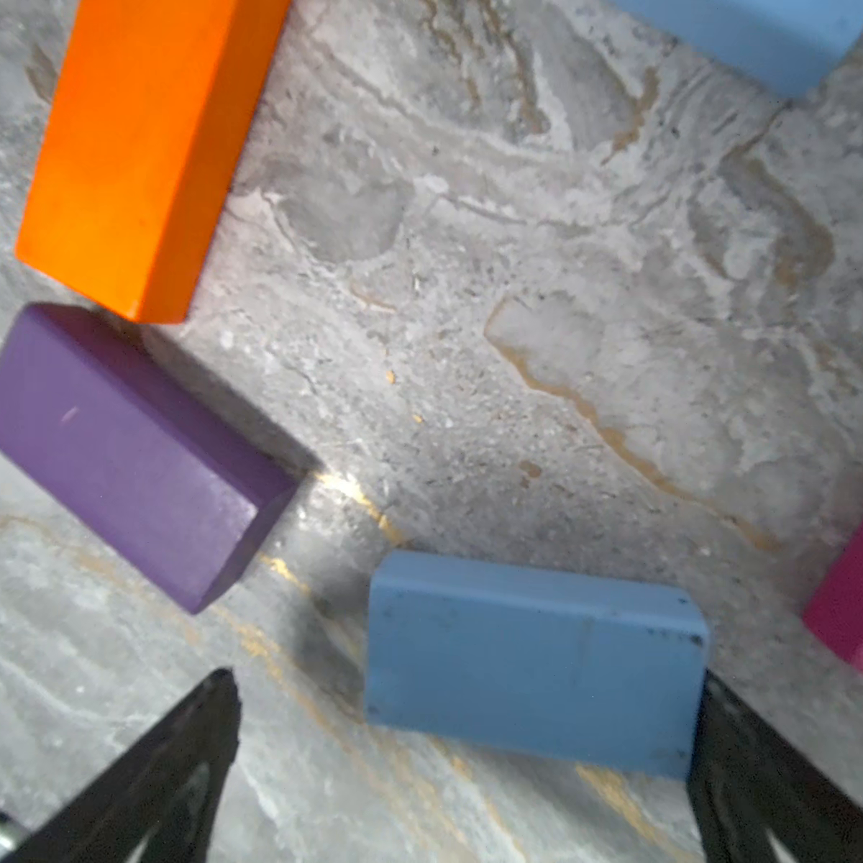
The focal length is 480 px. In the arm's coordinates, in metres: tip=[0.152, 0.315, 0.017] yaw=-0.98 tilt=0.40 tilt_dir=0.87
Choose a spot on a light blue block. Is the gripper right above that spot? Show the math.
Light blue block: at (540, 666)
Where the gripper would land: (465, 698)
Error right in the image ≈ 0.014 m
Error up in the image ≈ 0.011 m
Image right, in the arm's axes = (cos(yaw), sin(yaw)) = (cos(-0.98), sin(-0.98)) = (0.557, -0.830)
Image up, in the arm's axes = (-sin(yaw), cos(yaw)) = (0.830, 0.557)
Move = error right × image right + error up × image up = 0.014 × (0.557, -0.830) + 0.011 × (0.830, 0.557) = (0.017, -0.005) m
Target = tip + move = (0.152, 0.315) + (0.017, -0.005) = (0.169, 0.310) m
Distance to move = √(0.017² + (-0.005)²) = 0.018 m
Lined up (within 0.02 m)? 0.018 < 0.02, so yes
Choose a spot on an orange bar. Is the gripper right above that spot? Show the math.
Orange bar: at (144, 149)
Where the gripper would land: (465, 698)
Error right in the image ≈ -0.058 m
Error up in the image ≈ 0.097 m
Image right, in the arm's axes = (cos(yaw), sin(yaw)) = (cos(-0.98), sin(-0.98)) = (0.557, -0.830)
Image up, in the arm's axes = (-sin(yaw), cos(yaw)) = (0.830, 0.557)
Move = error right × image right + error up × image up = -0.058 × (0.557, -0.830) + 0.097 × (0.830, 0.557) = (0.048, 0.102) m
Target = tip + move = (0.152, 0.315) + (0.048, 0.102) = (0.200, 0.417) m
Distance to move = √(0.048² + 0.102²) = 0.113 m
Lined up (within 0.02 m)? 0.113 ≥ 0.02, so no
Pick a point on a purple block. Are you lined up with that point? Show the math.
Purple block: at (130, 455)
Where the gripper would land: (465, 698)
Error right in the image ≈ -0.065 m
Error up in the image ≈ 0.043 m
Image right, in the arm's axes = (cos(yaw), sin(yaw)) = (cos(-0.98), sin(-0.98)) = (0.557, -0.830)
Image up, in the arm's axes = (-sin(yaw), cos(yaw)) = (0.830, 0.557)
Move = error right × image right + error up × image up = -0.065 × (0.557, -0.830) + 0.043 × (0.830, 0.557) = (-0.001, 0.078) m
Target = tip + move = (0.152, 0.315) + (-0.001, 0.078) = (0.151, 0.393) m
Distance to move = √((-0.001)² + 0.078²) = 0.078 m
Lined up (within 0.02 m)? 0.078 ≥ 0.02, so no
